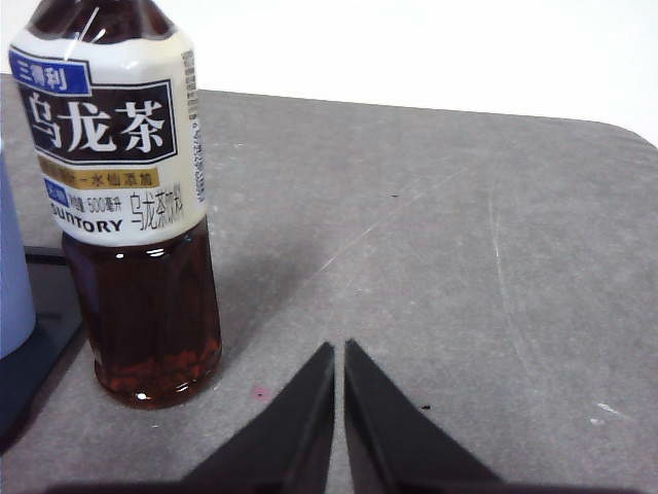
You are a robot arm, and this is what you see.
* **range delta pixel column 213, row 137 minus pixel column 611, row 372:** 254 millimetres
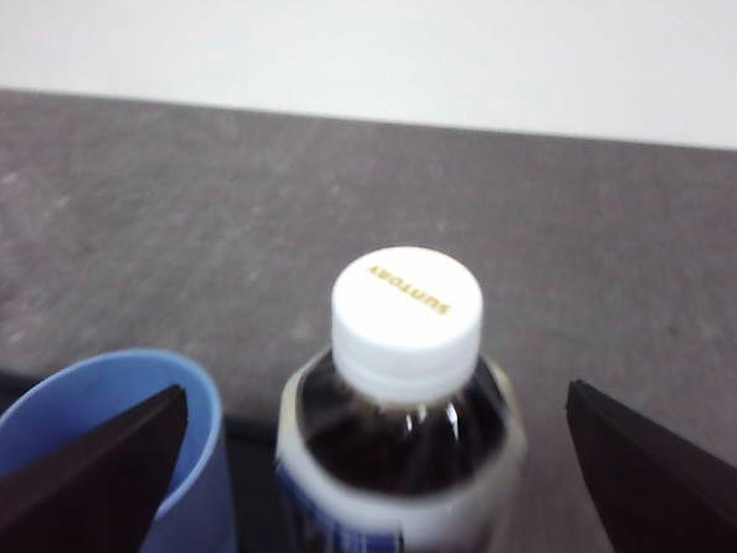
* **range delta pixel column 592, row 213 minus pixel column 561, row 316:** 97 millimetres
